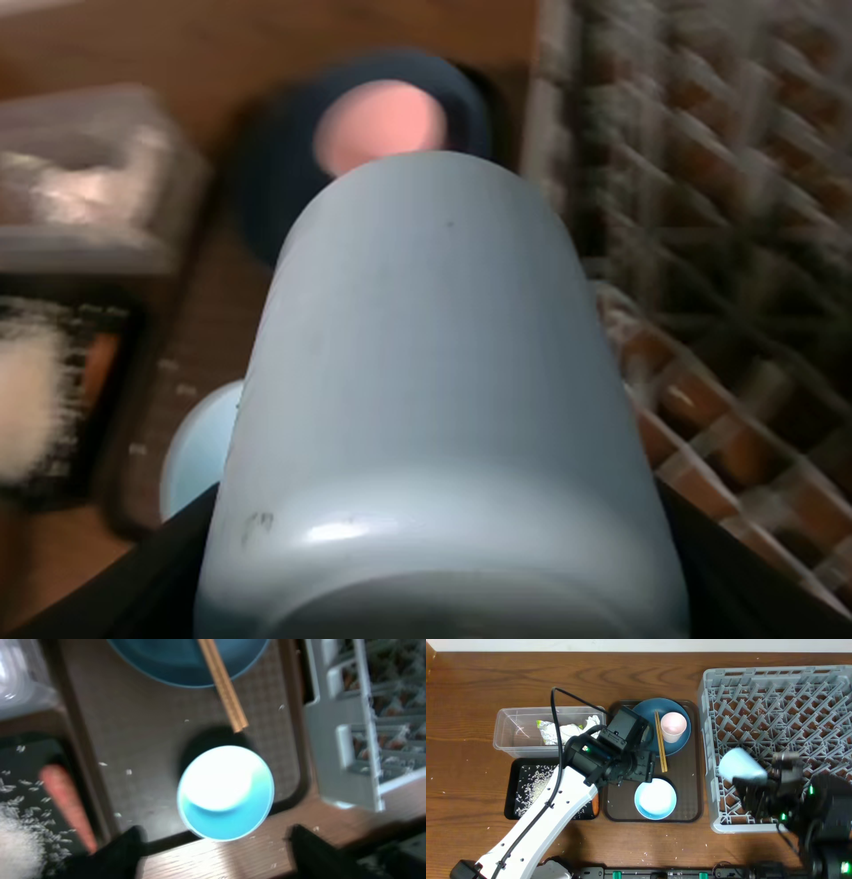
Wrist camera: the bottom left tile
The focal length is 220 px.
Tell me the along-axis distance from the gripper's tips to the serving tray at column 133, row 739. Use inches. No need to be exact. The approach-axis offset between the TCP and the serving tray at column 133, row 739 is 7 in.
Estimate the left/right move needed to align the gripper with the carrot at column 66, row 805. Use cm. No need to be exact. Compared with the fingertips, the carrot at column 66, row 805 sits off to the side by 17 cm to the left.
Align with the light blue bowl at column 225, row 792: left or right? Horizontally, the light blue bowl at column 225, row 792 is offset from the gripper to the right.
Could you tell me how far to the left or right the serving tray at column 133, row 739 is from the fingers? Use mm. The lateral shift required before the jaws line up with the serving tray at column 133, row 739 is 103 mm to the left.
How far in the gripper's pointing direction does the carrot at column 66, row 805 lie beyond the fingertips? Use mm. Depth-wise, along the approach, the carrot at column 66, row 805 lies in front of the fingers by 127 mm.
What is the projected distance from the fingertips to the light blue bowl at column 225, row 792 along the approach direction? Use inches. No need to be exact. The forward offset of the light blue bowl at column 225, row 792 from the gripper's fingertips along the gripper's pointing direction is 7 in.
